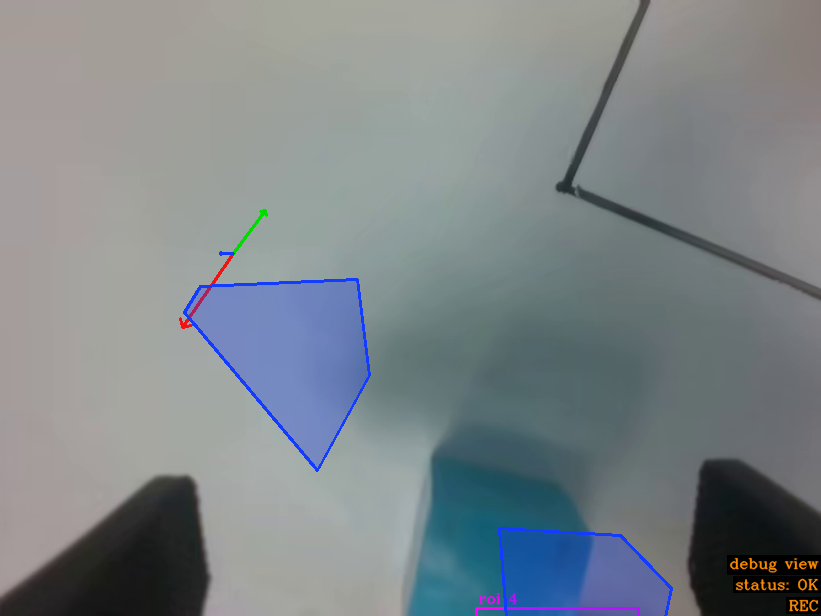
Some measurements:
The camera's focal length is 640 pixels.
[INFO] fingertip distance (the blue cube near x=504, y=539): 6 centimeters.
